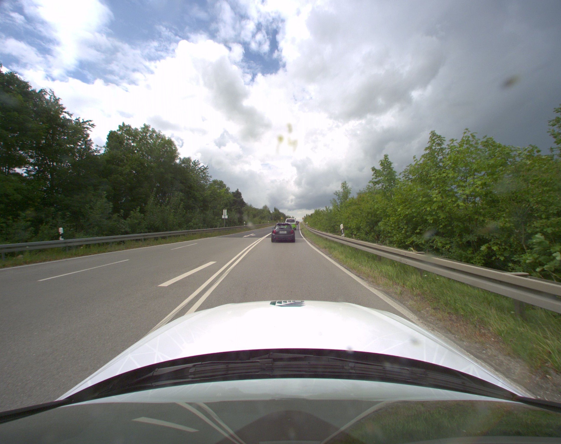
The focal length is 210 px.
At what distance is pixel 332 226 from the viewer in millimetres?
18115

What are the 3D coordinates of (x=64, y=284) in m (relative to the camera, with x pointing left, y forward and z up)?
(5.74, 5.47, -1.64)

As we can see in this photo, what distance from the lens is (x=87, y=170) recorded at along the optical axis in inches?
659

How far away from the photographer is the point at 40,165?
589 inches

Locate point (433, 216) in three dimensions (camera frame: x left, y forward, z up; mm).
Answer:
(-4378, 6148, 135)

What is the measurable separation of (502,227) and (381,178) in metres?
4.74

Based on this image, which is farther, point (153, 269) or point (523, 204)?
point (153, 269)

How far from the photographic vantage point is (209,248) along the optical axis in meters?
12.0

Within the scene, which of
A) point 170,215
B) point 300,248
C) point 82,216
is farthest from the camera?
point 170,215

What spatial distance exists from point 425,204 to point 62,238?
1510 centimetres

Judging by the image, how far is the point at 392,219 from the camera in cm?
855

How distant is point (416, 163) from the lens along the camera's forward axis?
6.25 metres

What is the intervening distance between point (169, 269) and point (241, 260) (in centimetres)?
253

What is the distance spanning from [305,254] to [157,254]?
711cm

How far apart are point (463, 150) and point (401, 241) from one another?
4114 mm

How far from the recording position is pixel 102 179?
56.1 feet

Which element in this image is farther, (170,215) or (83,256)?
(170,215)

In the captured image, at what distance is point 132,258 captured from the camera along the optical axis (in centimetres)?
942

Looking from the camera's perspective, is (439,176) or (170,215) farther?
(170,215)

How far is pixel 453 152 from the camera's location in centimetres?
584

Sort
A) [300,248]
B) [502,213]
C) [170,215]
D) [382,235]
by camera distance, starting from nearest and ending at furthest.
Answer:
1. [502,213]
2. [382,235]
3. [300,248]
4. [170,215]

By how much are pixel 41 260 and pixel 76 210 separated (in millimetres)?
7102

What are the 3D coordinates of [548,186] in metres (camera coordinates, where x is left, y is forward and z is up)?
(-4.76, 3.79, 0.61)
